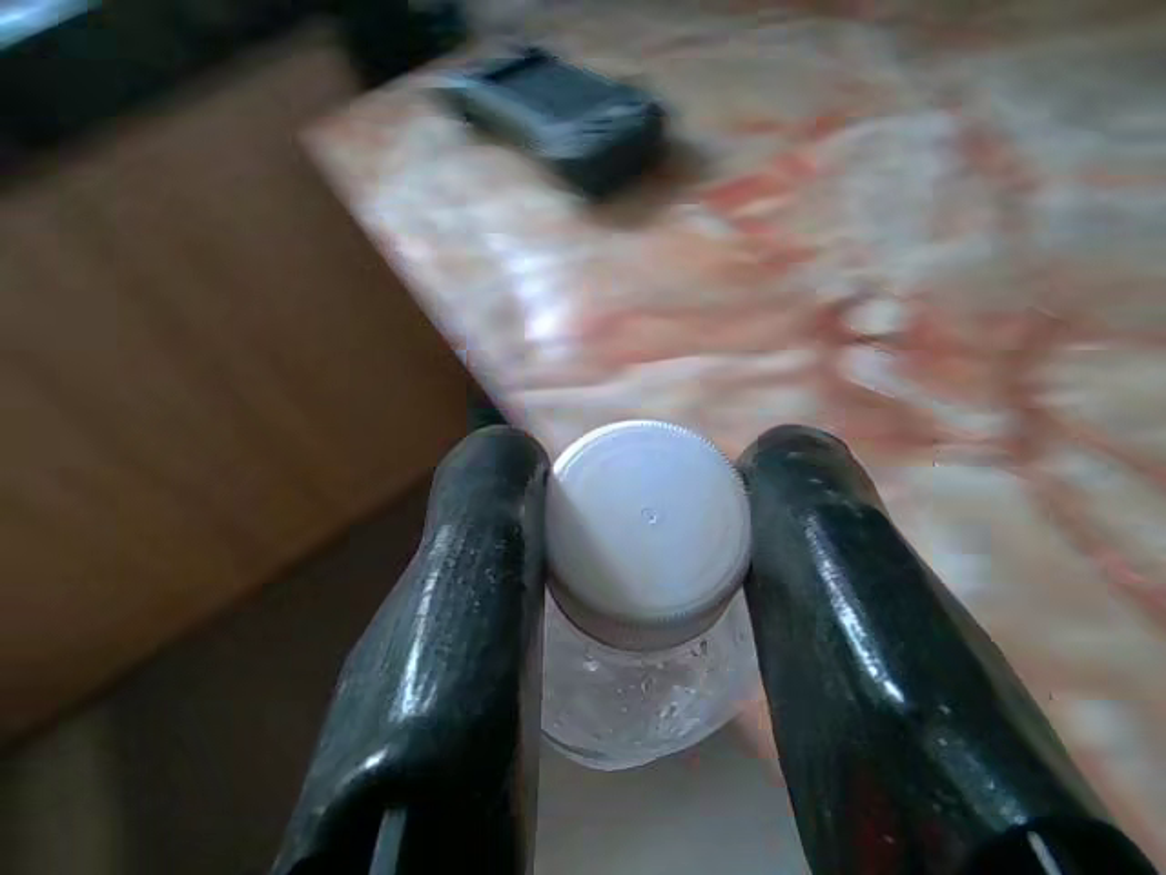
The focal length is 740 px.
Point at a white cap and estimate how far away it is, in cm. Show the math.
Pixel: (645, 500)
Edges: (648, 422), (648, 648)
Size in the image = 648 − 422 = 226 px
Actual size ≈ 2.9 cm
Distance = focal length × actual size ÷ size in the image = 740 × 2.9 ÷ 226 = 9.5 cm
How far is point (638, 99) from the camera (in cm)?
44.5
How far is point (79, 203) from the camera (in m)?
0.824
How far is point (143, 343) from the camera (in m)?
0.864
